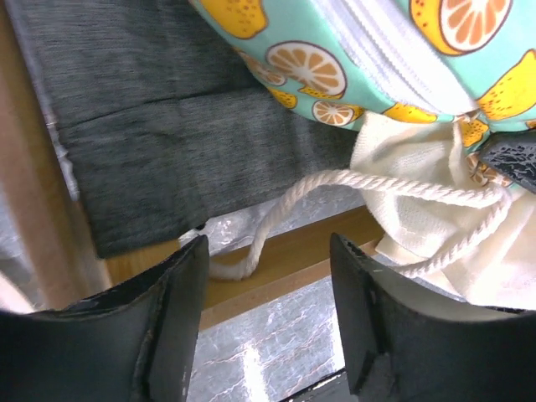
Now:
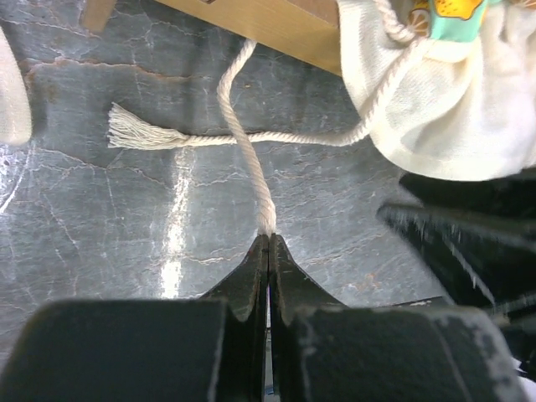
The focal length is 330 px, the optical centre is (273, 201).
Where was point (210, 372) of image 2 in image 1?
on the gripper
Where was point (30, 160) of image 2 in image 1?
hidden
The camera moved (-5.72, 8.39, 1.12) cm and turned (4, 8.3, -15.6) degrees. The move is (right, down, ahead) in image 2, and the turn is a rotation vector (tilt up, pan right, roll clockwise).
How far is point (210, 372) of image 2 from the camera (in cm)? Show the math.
Match in image 1: it moves with the camera, so can't triangulate
Depth: about 3.1 cm
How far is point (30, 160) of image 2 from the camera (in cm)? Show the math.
Match in image 1: hidden, so can't triangulate
Depth: about 16.8 cm
